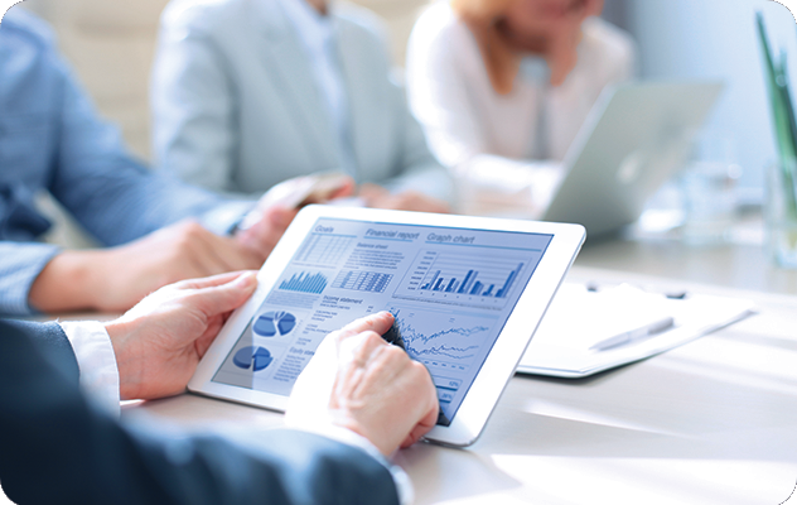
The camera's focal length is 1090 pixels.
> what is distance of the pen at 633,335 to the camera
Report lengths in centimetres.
88.0 cm
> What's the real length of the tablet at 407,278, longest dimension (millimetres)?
262 mm
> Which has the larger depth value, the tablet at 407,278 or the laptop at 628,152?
the laptop
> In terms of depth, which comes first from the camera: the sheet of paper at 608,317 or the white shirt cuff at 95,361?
the white shirt cuff
